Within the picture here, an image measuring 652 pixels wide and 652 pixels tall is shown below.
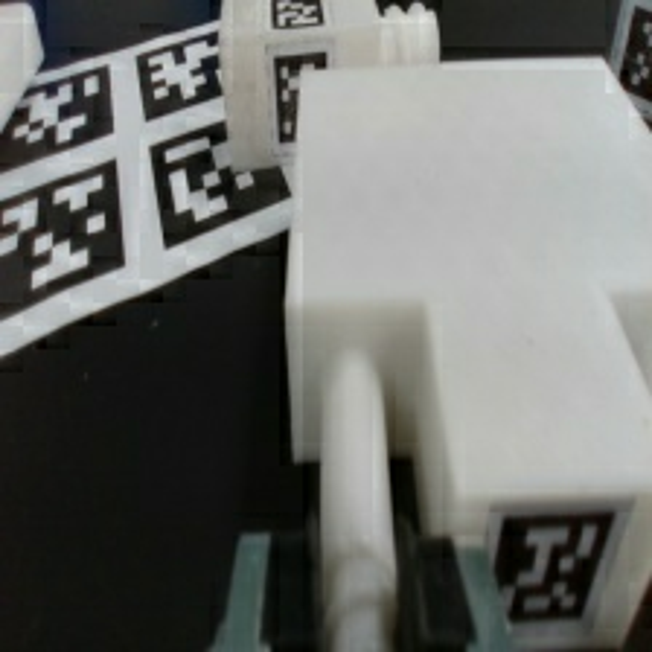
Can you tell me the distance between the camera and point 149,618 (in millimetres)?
101

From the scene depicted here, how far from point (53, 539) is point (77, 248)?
7.4 centimetres

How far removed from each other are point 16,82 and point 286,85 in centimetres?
12.1

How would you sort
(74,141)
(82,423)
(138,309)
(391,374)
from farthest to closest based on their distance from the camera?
1. (74,141)
2. (138,309)
3. (82,423)
4. (391,374)

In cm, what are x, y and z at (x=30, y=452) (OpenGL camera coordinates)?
(-8.0, -2.0, -12.3)

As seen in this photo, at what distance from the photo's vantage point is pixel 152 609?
0.102 m

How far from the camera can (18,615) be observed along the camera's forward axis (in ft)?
0.335

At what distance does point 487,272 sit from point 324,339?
3.1 centimetres

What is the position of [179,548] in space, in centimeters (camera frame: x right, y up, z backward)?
(-3.6, -3.0, -10.9)

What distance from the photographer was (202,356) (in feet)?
0.452

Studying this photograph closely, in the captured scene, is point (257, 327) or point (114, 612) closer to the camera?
point (114, 612)

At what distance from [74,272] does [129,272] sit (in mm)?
19

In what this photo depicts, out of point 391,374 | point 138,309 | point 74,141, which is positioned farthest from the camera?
point 74,141

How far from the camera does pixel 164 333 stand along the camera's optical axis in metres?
0.143

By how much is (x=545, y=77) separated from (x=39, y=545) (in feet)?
0.483

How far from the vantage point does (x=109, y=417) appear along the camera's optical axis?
0.128m

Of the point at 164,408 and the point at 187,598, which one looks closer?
the point at 187,598

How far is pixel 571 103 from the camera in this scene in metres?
0.113

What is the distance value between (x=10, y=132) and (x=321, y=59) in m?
0.145

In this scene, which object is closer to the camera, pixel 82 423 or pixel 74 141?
pixel 82 423

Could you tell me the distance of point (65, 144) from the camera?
20.0 cm

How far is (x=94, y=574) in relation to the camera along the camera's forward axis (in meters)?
0.106

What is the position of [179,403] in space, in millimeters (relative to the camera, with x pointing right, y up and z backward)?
(-43, -13, -130)
